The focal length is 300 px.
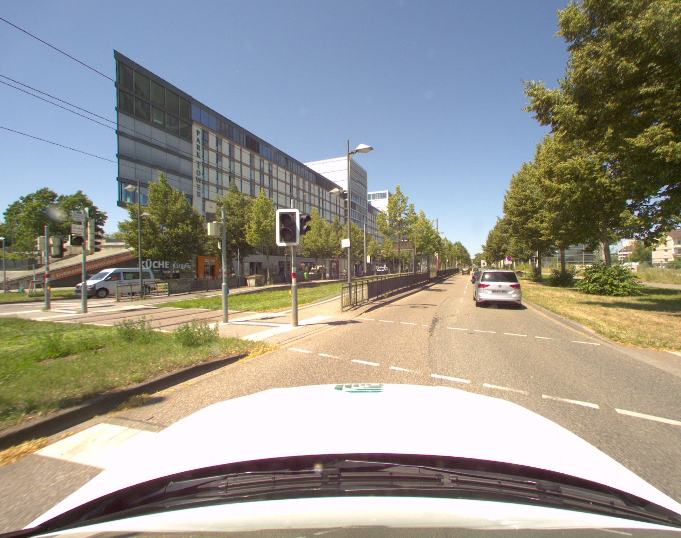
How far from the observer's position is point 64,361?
514 centimetres

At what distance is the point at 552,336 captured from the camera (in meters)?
7.12

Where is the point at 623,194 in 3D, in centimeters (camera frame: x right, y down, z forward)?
(1182, -308, 1214)

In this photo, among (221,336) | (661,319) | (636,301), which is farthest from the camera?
(636,301)

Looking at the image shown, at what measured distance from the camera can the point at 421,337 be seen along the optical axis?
7237 millimetres

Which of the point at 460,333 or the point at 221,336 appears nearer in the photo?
the point at 221,336

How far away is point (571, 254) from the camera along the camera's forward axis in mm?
25782

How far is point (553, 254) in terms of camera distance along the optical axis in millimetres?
28627

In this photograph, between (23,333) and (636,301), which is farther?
(636,301)

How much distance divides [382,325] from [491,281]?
18.8ft

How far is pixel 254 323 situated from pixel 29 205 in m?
78.4

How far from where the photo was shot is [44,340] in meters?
7.33

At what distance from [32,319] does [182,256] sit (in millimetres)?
24049

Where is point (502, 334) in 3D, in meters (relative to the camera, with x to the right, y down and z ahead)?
(3.99, 1.59, 7.30)

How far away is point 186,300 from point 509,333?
52.6 ft

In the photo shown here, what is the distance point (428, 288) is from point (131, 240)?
28.0 m

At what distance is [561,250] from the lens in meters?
28.1

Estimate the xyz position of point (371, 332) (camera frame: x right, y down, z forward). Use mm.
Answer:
(800, 1586, 7722)

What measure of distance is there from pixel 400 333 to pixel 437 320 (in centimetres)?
260

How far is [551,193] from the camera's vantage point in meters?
20.2

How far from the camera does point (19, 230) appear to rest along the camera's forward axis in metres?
54.5

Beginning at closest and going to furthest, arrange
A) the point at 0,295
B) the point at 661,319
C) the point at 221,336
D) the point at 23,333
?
1. the point at 221,336
2. the point at 23,333
3. the point at 661,319
4. the point at 0,295

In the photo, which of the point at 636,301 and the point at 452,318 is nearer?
the point at 452,318
